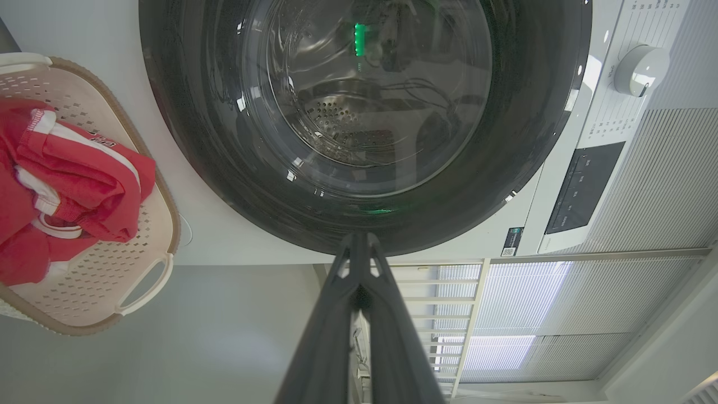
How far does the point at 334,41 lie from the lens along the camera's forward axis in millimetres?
341

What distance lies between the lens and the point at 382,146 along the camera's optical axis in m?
0.400

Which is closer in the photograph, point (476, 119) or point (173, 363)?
point (476, 119)

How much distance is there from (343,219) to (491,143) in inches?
8.95

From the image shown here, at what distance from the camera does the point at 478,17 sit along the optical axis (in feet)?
0.944

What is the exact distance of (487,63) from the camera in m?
0.309

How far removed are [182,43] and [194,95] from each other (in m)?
0.054

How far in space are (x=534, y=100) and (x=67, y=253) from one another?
63.8 centimetres

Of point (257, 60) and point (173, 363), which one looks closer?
point (257, 60)

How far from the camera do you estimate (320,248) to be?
43.2 cm

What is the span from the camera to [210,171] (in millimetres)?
367

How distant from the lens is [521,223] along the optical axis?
44.1cm

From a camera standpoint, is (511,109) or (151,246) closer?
(511,109)

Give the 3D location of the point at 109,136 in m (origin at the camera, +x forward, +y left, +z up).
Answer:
(0.364, 0.353, 0.114)

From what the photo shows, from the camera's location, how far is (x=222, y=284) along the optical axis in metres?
0.794

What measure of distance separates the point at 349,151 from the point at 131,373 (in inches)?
22.88

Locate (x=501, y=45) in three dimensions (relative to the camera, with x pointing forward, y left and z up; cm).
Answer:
(29.1, -15.2, 18.8)

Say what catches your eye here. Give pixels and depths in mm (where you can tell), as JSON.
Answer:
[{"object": "cream basket", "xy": [141, 224]}, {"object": "red clothes", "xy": [61, 186], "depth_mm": 284}]
